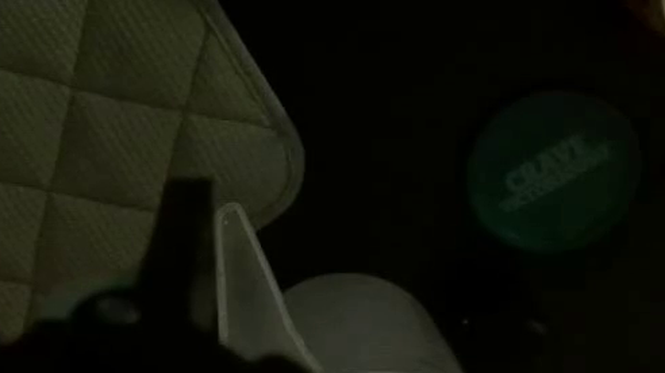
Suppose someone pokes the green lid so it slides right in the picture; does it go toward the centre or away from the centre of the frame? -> Away from the centre.
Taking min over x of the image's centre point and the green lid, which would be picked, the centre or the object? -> The centre.
